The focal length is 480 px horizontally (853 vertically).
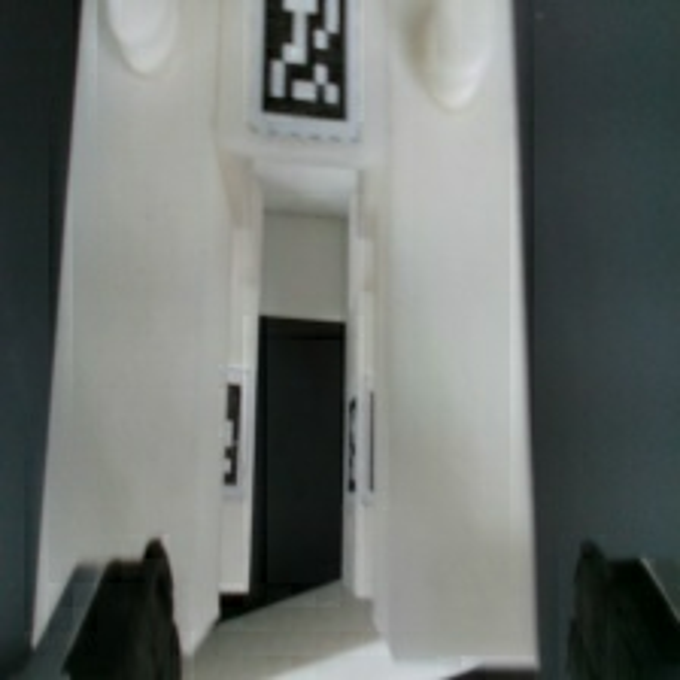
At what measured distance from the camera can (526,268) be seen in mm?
224

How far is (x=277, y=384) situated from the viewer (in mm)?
230

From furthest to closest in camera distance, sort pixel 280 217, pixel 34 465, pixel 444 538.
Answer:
pixel 34 465 > pixel 280 217 > pixel 444 538

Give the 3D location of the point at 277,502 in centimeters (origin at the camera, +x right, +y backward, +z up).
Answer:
(-3.4, -24.3, -4.8)

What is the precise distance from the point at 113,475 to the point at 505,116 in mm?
100

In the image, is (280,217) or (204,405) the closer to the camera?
(204,405)

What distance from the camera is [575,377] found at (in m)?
0.238

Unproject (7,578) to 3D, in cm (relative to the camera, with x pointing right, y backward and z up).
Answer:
(-17.2, -24.5, -7.0)

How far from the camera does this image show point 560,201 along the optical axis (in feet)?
0.720

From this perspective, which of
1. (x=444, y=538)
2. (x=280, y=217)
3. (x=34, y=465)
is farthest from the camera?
(x=34, y=465)

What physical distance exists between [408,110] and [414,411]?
0.040 metres

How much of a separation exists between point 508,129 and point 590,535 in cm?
19.2

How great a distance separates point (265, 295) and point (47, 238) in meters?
0.099

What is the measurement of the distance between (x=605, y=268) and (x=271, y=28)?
0.184 m

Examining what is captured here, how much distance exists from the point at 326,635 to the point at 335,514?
0.110 ft

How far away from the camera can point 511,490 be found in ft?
0.346

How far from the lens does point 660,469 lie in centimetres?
25.1

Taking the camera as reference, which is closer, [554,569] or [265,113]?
[265,113]

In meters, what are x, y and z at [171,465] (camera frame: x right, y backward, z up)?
(-0.038, -0.106, -0.016)

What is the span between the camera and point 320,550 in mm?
251

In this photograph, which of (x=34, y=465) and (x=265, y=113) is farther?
(x=34, y=465)

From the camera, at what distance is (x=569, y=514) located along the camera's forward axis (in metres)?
0.253

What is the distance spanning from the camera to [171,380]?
0.350 feet
